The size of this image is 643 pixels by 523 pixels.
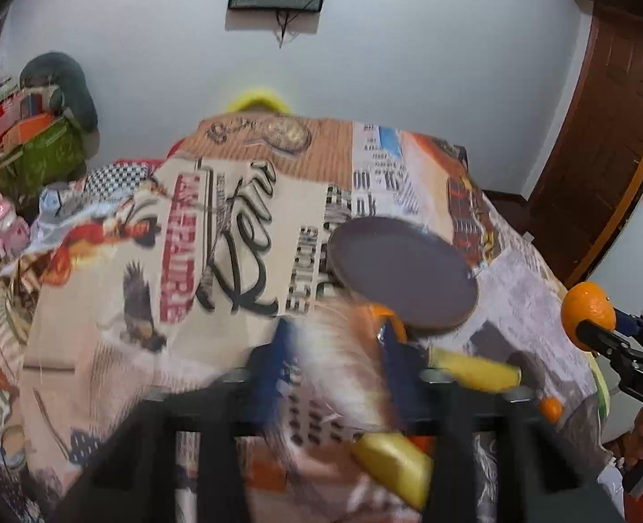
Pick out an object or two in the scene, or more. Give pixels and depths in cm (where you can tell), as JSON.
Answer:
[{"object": "wooden door", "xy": [606, 152]}, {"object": "plate", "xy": [404, 274], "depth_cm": 32.5}]

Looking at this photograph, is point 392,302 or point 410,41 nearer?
point 392,302

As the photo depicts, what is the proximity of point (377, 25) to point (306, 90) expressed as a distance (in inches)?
18.97

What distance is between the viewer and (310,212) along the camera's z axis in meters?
0.390

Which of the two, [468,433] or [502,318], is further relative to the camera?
[502,318]

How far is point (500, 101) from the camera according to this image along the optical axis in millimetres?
1243

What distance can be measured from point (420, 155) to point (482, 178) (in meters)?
1.530

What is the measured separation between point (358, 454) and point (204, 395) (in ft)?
0.500

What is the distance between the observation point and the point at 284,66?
1024 mm

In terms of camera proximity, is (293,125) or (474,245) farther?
(293,125)

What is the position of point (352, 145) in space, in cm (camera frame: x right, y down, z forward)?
(6.6, -24.8, 55.7)

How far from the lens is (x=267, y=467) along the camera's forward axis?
0.155 metres

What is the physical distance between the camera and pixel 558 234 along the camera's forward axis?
1504 millimetres

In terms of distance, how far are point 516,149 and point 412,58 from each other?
43.39 inches

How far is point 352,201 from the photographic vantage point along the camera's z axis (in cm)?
43.8

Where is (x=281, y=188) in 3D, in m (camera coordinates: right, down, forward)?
(-0.064, -0.113, 0.418)

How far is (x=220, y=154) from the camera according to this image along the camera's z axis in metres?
0.435

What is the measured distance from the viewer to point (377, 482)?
0.501 ft
